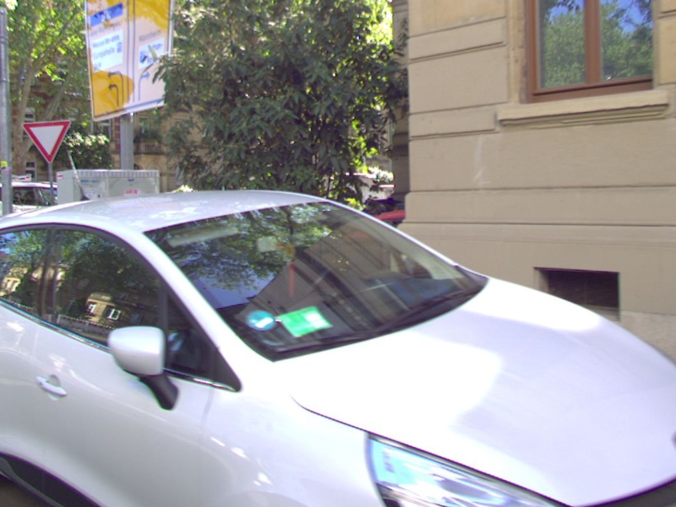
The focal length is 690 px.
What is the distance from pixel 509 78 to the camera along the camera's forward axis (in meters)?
5.42

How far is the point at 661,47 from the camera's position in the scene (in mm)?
4856

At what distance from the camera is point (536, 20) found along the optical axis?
18.1ft

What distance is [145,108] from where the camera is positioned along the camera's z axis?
488 inches

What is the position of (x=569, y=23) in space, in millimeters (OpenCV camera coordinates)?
(1849, -1791, 5401)

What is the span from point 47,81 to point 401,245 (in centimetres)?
5237

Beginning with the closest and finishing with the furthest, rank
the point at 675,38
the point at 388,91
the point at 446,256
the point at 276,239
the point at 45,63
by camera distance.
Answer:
1. the point at 276,239
2. the point at 446,256
3. the point at 675,38
4. the point at 388,91
5. the point at 45,63

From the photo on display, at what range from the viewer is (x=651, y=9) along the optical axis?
16.6ft

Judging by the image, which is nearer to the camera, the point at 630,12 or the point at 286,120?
the point at 630,12

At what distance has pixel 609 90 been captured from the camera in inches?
204

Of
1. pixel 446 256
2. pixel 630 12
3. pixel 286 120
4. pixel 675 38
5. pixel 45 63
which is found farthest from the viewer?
pixel 45 63

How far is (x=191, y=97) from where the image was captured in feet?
24.2

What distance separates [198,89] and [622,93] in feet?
15.1

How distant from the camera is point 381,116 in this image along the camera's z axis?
736cm

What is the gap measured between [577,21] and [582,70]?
1.24 feet

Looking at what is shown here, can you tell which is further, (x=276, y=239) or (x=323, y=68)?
(x=323, y=68)

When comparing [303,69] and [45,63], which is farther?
[45,63]

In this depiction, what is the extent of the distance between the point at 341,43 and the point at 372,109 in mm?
787

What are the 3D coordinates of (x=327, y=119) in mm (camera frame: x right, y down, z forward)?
(-123, -1534, 7934)

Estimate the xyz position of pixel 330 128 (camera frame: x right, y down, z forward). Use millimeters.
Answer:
(-87, -1351, 7484)

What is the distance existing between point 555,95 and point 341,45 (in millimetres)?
2780

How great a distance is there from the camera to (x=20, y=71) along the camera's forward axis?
131 feet

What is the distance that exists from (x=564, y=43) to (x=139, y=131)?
54173mm
